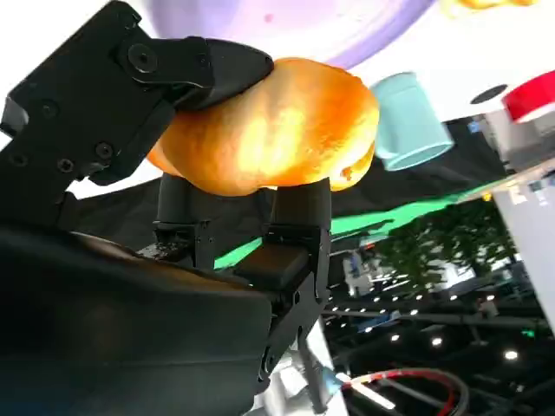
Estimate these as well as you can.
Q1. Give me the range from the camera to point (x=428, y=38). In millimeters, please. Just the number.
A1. 334

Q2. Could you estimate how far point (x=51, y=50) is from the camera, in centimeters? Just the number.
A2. 21.6

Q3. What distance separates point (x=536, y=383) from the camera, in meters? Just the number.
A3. 3.652

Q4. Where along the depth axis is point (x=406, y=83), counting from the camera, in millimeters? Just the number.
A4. 385

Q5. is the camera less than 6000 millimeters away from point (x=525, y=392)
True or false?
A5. True

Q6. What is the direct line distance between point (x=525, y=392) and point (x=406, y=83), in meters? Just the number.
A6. 4.624

